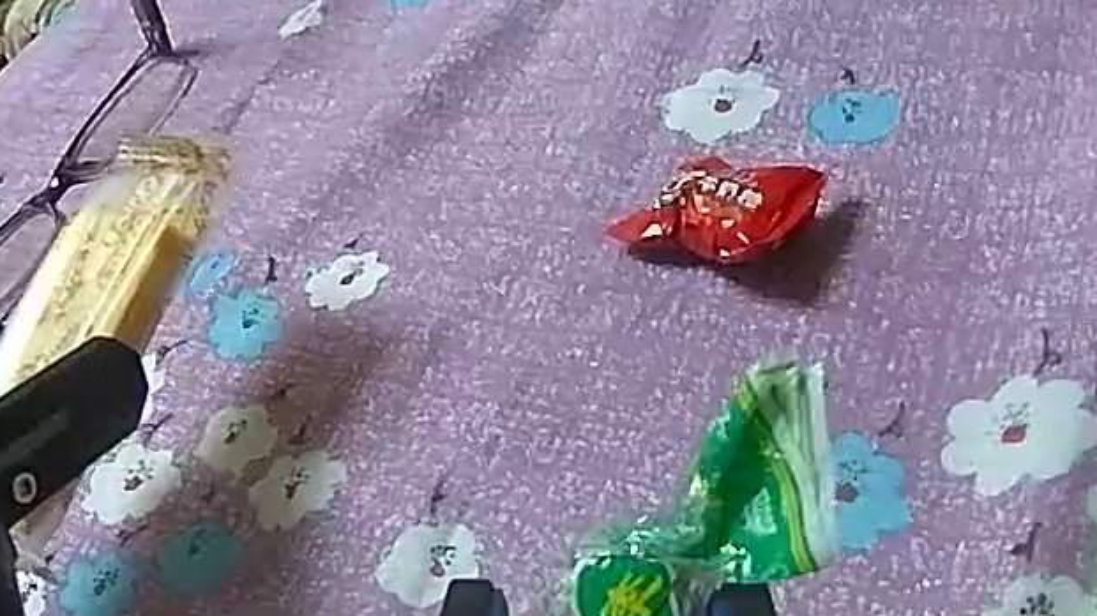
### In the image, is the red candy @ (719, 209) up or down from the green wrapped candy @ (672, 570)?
up

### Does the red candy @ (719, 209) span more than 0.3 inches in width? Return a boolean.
True

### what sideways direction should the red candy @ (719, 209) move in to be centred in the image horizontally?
left

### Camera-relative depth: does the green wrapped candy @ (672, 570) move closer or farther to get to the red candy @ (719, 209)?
farther

